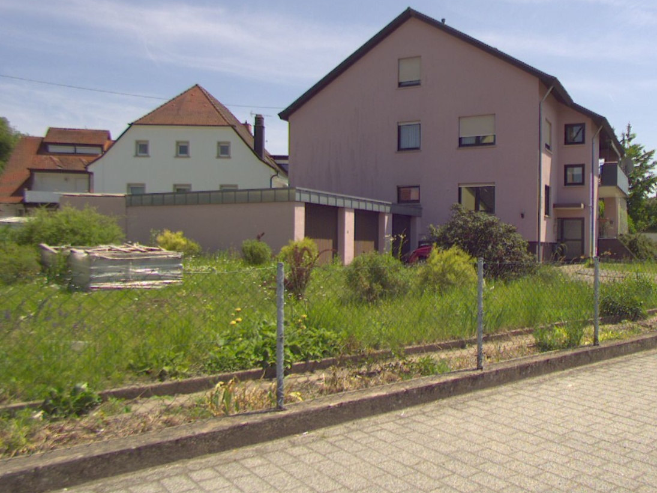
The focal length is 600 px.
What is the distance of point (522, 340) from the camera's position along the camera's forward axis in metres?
7.80

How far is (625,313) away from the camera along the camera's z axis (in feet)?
32.1

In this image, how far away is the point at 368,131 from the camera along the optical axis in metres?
28.1

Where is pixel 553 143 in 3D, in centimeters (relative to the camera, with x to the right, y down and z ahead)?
(1029, -457, 2620)

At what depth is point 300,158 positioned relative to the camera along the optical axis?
30109 millimetres

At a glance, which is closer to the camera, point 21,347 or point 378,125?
point 21,347

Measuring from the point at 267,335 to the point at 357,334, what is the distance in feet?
3.46

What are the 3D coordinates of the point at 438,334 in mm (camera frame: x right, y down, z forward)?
(1387, 1061, 7341)

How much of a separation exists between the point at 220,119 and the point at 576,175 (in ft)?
91.2

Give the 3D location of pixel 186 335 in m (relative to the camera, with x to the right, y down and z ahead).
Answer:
(-1.34, 0.83, 5.96)

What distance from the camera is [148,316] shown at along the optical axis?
284 inches

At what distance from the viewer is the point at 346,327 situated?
23.4ft

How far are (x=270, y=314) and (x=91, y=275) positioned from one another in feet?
11.5

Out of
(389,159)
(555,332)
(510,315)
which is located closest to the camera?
(555,332)

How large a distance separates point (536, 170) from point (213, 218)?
13.0 meters

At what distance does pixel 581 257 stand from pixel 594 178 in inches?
144

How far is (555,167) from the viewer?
2683 centimetres

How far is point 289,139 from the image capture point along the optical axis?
3045 centimetres

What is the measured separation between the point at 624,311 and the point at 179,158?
1623 inches

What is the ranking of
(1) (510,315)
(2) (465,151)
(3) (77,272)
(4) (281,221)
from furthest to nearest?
(2) (465,151) → (4) (281,221) → (3) (77,272) → (1) (510,315)

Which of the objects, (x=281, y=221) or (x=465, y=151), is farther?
(x=465, y=151)

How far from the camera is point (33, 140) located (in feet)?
201

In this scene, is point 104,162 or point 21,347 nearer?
point 21,347
